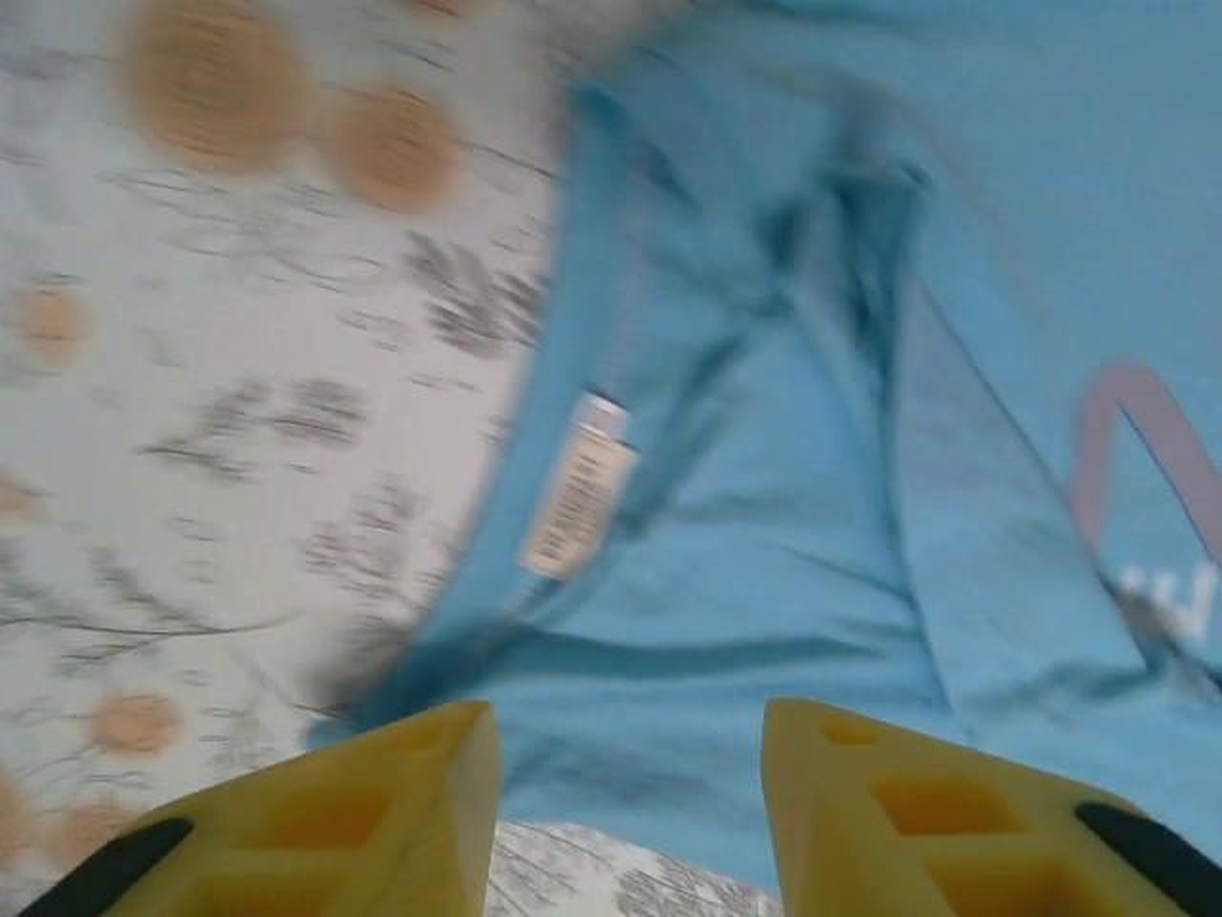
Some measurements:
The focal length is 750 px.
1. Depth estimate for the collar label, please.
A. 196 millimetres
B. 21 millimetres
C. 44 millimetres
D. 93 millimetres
A
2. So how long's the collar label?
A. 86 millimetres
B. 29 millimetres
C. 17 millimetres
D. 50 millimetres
D
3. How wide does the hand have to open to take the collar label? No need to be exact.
20 millimetres
